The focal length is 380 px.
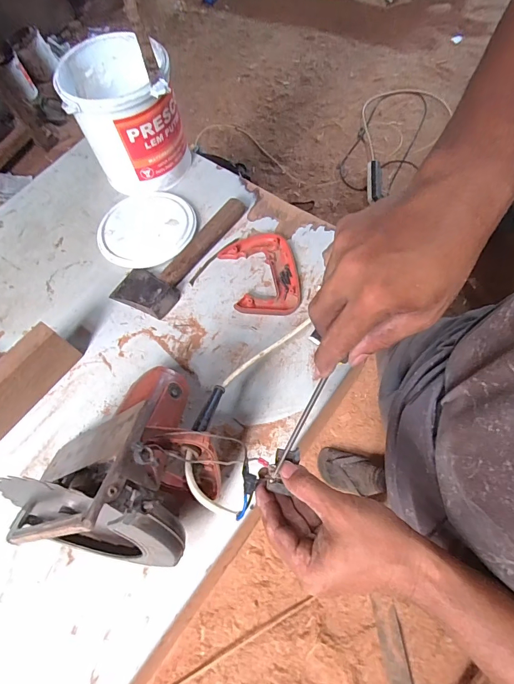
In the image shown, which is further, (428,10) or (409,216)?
(428,10)

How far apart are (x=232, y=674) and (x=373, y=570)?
1038 millimetres

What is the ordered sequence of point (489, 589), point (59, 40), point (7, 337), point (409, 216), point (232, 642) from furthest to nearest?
point (59, 40)
point (232, 642)
point (7, 337)
point (489, 589)
point (409, 216)

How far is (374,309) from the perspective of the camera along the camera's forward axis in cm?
25.0

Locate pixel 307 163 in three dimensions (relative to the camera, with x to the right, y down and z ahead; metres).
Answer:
(0.222, -0.780, 1.664)

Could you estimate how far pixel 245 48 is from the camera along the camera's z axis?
190.7 centimetres

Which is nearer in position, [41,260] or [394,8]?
[41,260]

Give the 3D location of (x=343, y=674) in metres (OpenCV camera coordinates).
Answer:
(0.229, 0.884, 1.010)

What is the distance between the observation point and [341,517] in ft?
0.998

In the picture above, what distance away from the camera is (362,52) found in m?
1.912

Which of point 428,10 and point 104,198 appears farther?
point 428,10

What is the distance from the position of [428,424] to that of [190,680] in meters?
1.071

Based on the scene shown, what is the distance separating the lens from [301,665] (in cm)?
102.5

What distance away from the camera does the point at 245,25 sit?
2.016m

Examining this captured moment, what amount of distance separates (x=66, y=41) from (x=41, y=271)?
1.962 meters

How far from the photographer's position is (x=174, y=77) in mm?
1774

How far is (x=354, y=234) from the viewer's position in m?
0.264

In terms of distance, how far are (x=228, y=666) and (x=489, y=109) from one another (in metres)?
1.313

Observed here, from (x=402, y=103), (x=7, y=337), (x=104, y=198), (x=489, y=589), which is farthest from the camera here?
(x=402, y=103)

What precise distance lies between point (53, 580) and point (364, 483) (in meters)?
0.925

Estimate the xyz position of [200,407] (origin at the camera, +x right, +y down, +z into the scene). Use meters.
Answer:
(-0.084, 0.096, 0.561)

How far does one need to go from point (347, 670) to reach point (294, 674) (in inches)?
5.54

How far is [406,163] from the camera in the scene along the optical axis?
158.8 cm
